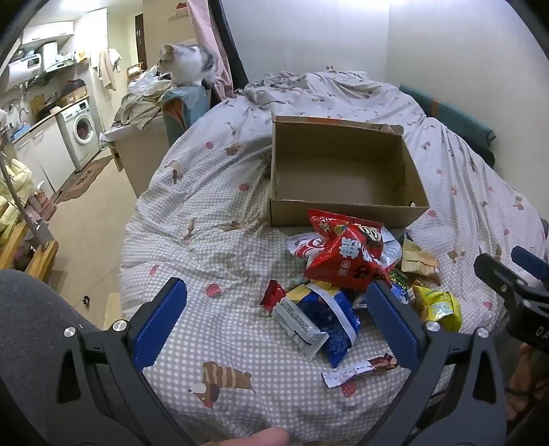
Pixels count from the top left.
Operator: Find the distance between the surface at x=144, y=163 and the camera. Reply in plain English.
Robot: The depth of the surface at x=144, y=163 is 30.2in.
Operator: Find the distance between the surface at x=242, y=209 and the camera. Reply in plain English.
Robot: The depth of the surface at x=242, y=209 is 15.9in.
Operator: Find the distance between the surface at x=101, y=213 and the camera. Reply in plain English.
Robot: The depth of the surface at x=101, y=213 is 45.3in.
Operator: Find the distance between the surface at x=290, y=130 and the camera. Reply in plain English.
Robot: The depth of the surface at x=290, y=130 is 15.5in.
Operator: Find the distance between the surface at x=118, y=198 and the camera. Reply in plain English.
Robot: The depth of the surface at x=118, y=198 is 49.6in.
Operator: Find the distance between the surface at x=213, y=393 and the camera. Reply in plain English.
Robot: The depth of the surface at x=213, y=393 is 5.6in.
